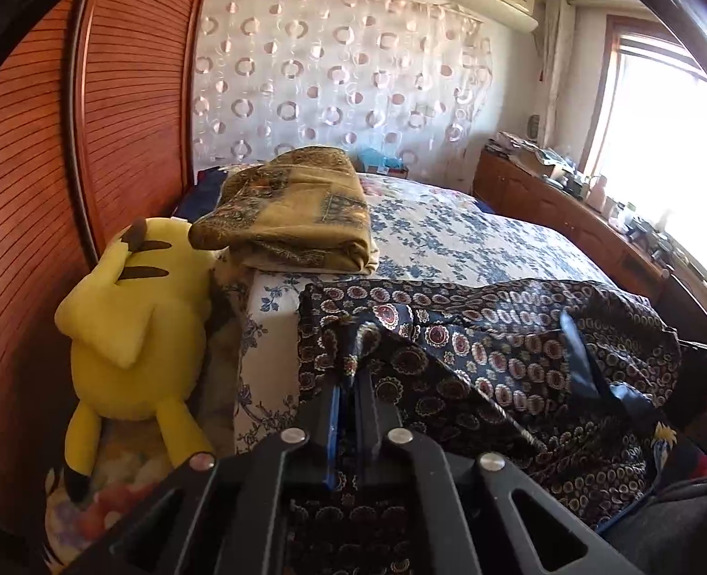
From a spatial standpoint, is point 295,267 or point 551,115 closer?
point 295,267

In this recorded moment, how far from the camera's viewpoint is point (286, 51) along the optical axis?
4.862 ft

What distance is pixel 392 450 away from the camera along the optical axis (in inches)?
2.68

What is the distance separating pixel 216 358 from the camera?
44.5 cm

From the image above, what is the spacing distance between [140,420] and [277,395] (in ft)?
0.906

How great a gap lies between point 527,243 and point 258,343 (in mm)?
501

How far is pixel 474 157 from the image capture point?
216.1 cm

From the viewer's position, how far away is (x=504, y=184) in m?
1.921

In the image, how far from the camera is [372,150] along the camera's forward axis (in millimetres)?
2030

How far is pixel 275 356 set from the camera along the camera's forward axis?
212 millimetres

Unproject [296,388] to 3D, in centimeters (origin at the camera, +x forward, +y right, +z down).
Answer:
(19.3, -3.9, 6.9)

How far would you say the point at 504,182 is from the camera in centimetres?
192.2

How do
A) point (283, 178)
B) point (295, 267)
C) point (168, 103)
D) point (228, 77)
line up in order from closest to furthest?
point (295, 267)
point (283, 178)
point (168, 103)
point (228, 77)

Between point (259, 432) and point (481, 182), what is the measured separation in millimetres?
2540

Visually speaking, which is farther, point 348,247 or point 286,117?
point 286,117

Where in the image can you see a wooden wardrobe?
[127,103]

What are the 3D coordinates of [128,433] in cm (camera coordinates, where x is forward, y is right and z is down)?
(27.5, -30.5, 19.3)

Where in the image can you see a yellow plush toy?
(136, 329)

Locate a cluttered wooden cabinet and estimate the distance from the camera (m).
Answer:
(568, 209), 1.364 m

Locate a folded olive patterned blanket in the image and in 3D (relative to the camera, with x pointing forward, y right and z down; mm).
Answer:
(295,209), at (320, -65, -88)

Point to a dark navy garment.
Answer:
(496, 348)

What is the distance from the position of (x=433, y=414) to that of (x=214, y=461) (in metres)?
0.100
